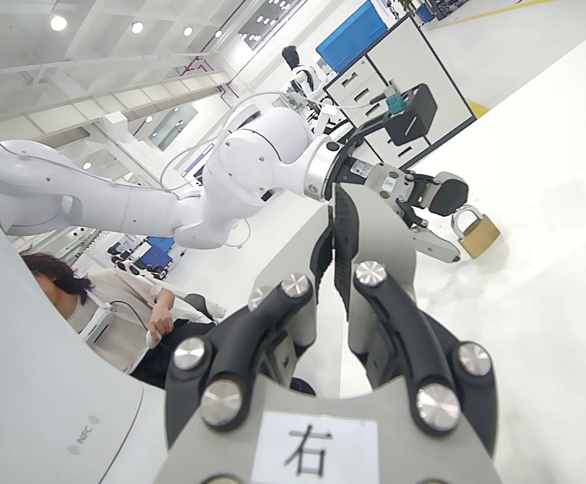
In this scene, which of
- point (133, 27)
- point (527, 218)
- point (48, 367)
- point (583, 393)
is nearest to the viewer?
point (583, 393)

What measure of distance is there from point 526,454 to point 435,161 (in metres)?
0.49

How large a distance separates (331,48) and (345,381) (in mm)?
2111

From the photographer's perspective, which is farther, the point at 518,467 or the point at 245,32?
the point at 245,32

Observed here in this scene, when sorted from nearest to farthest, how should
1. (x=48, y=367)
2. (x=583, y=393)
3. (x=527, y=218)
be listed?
(x=583, y=393) < (x=527, y=218) < (x=48, y=367)

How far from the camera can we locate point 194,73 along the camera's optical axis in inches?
245.11

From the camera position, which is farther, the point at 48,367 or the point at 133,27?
the point at 133,27

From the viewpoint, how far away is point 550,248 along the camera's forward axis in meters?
0.27

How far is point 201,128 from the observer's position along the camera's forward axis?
230.37 inches

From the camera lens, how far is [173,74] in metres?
6.00

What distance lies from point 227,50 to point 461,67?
4791 mm

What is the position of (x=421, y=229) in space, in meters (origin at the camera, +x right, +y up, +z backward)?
(0.143, 0.014, -0.311)

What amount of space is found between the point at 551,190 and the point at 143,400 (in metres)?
0.57

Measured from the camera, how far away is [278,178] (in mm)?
336

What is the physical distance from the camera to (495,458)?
0.21m

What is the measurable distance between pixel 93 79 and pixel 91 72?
0.17 m

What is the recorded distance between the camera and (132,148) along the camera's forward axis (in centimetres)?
511.5

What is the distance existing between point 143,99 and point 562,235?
21.595ft

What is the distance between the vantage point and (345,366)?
1.319 feet

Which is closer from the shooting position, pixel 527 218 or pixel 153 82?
pixel 527 218

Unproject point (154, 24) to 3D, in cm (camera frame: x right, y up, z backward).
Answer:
(-240.7, 370.7, -462.1)

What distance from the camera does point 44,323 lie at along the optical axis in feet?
1.18

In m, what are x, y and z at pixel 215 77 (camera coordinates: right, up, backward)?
(-1.752, 3.715, -6.288)
